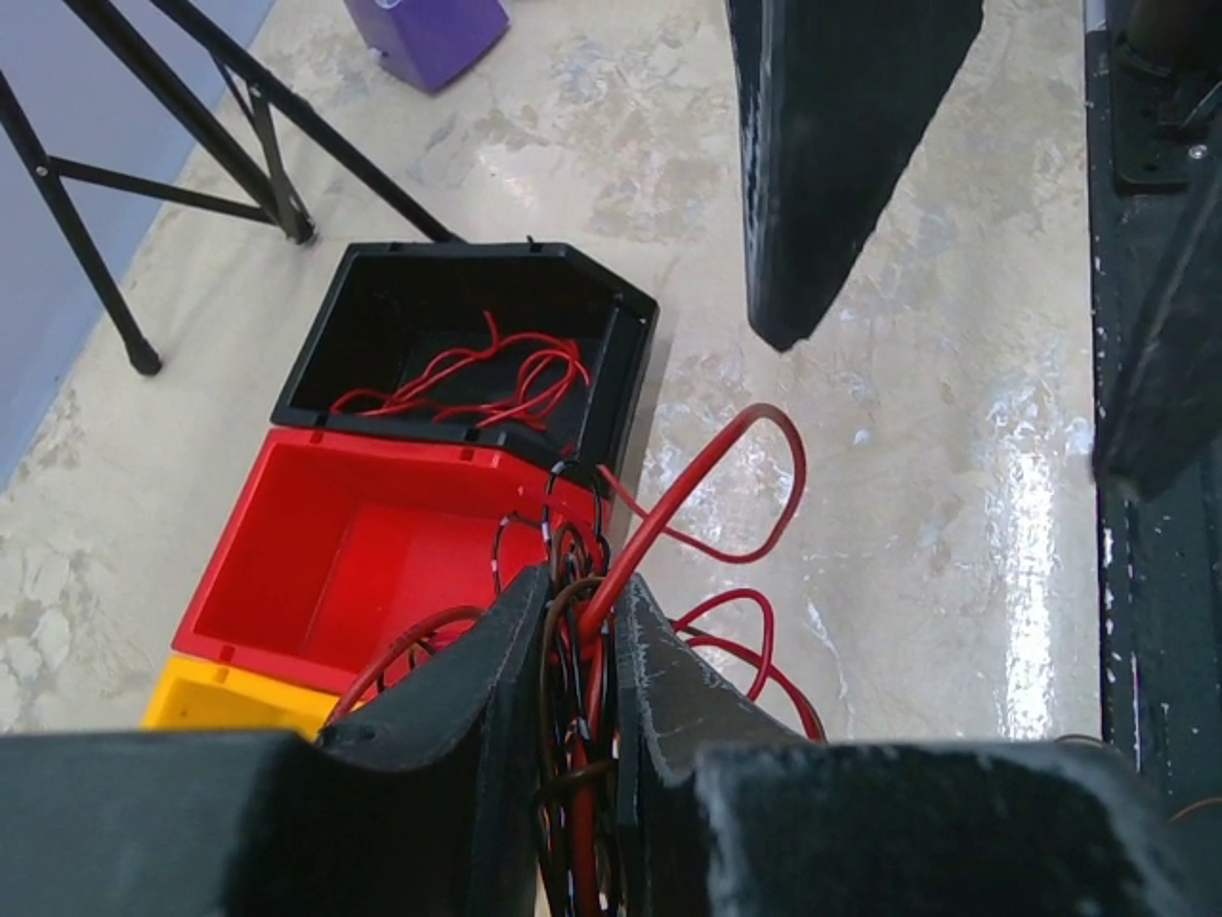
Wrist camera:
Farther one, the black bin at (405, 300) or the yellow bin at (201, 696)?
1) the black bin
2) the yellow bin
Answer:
1)
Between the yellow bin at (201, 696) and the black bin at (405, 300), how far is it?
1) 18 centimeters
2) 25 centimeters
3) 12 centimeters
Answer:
2)
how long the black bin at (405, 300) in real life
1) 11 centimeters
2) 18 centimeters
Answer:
2)
